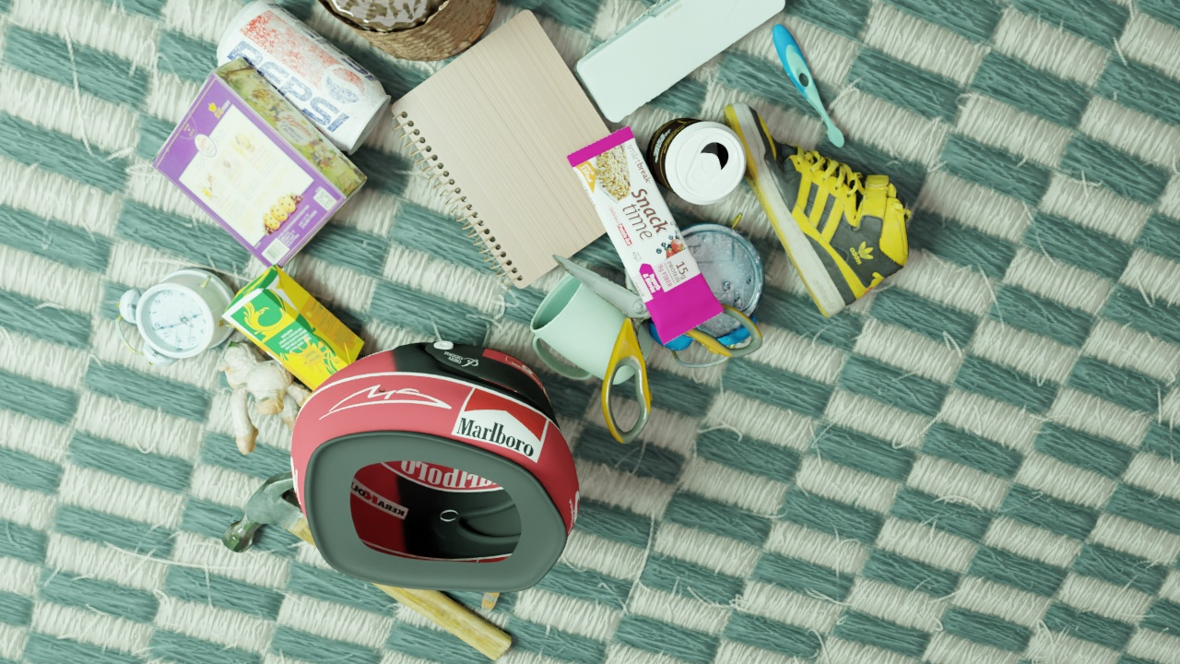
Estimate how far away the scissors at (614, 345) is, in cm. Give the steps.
Opposite edges: (549, 292), (754, 351)
Real size across the line of sight ≈ 20.3 cm
Apparent size = √((754 - 549)² + (351 - 292)²) = 213 px
Focal length ≈ 850 px
Depth = focal length × real size / apparent size = 850 × 20.3 / 213 = 81.0 cm
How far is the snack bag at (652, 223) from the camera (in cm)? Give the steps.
Opposite edges: (597, 141), (692, 329)
Real size across the line of sight ≈ 19.6 cm
Apparent size = √((692 - 597)² + (329 - 141)²) = 211 px
Depth = focal length × real size / apparent size = 850 × 19.6 / 211 = 79.0 cm
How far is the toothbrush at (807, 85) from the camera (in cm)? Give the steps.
Opposite edges: (775, 24), (836, 146)
Real size across the line of sight ≈ 13.4 cm
Apparent size = √((836 - 775)² + (146 - 24)²) = 136 px
Depth = focal length × real size / apparent size = 850 × 13.4 / 136 = 83.8 cm
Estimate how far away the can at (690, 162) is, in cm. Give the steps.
Opposite edges: (647, 161), (746, 161)
Real size across the line of sight ≈ 9.1 cm
Apparent size = 746 - 647 = 99 px
Depth = focal length × real size / apparent size = 850 × 9.1 / 99 = 78.1 cm
